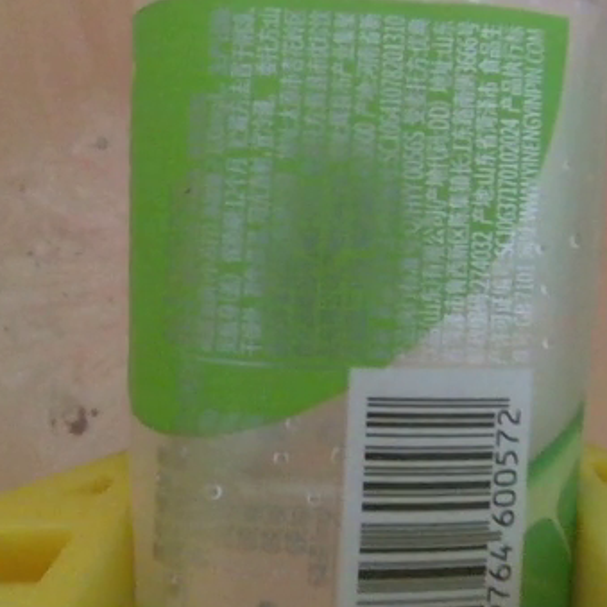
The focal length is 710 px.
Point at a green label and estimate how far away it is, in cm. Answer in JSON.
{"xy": [341, 151], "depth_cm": 6.3}
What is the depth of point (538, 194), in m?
0.065
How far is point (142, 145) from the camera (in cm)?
6.7
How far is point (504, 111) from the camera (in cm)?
6.5
